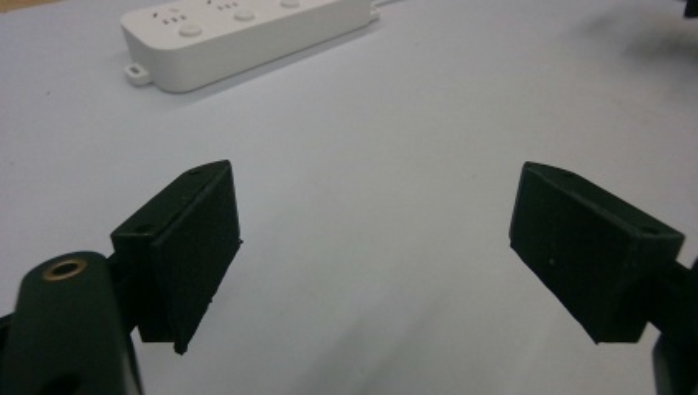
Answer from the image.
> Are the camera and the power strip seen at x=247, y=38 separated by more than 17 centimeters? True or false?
true
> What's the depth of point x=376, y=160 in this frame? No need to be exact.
21 centimeters
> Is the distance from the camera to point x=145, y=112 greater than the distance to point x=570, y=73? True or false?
false
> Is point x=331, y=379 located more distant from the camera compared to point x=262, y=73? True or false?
false
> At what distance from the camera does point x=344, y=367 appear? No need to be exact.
14 centimeters
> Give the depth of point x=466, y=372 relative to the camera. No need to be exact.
14 centimeters
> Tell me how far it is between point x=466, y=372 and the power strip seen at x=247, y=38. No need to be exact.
24 centimeters
